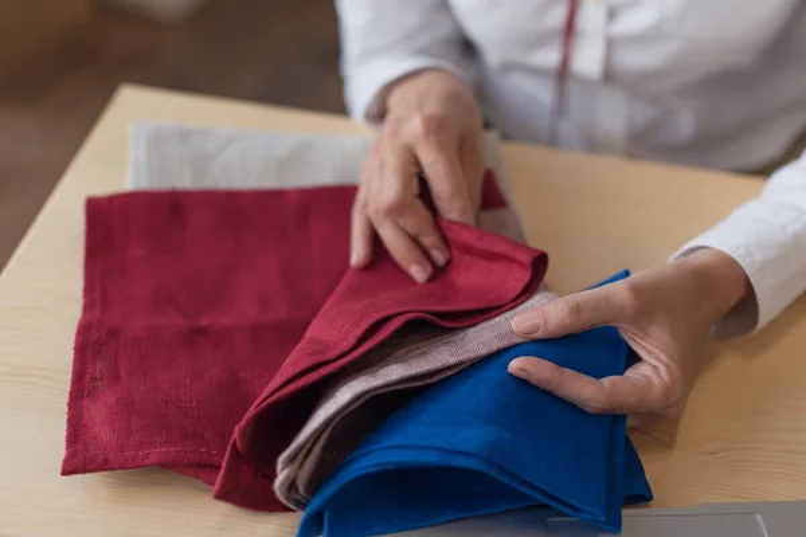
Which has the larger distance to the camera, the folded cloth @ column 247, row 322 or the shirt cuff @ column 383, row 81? The shirt cuff
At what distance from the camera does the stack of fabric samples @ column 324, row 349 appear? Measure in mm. 866 mm
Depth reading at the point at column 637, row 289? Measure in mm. 922 mm
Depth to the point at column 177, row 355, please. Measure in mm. 916 mm
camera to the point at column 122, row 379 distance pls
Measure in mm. 899 mm
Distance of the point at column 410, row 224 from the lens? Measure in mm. 989 mm
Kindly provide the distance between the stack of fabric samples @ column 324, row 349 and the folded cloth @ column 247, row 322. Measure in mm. 101 mm
